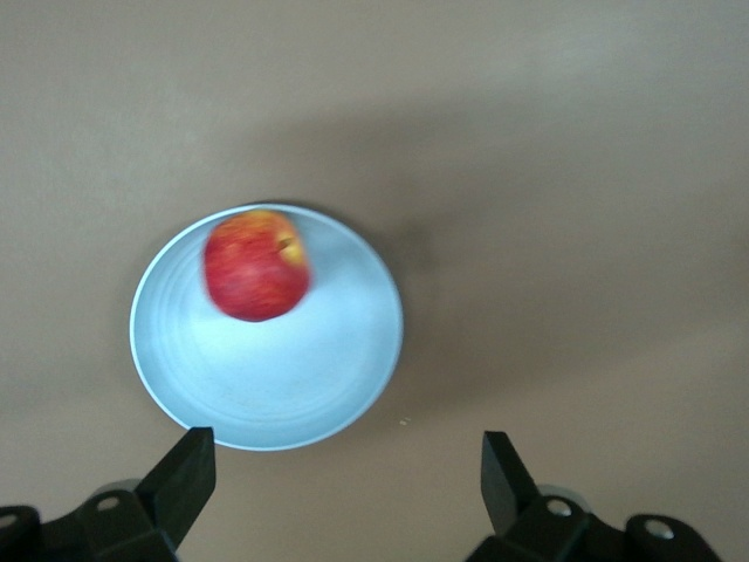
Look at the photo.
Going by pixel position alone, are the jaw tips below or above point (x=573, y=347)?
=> The jaw tips appear below point (x=573, y=347) in the frame.
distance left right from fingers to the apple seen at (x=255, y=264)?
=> 6.6 cm to the left, more or less.
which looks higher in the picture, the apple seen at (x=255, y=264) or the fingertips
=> The apple seen at (x=255, y=264) is higher in the picture.
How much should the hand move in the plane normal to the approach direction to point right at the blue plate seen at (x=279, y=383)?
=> You'd move 7.1 cm to the left and 3.5 cm down.
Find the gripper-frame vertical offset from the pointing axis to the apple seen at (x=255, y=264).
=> A correction of 6.5 cm up.
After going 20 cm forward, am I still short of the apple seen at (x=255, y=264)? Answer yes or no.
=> No
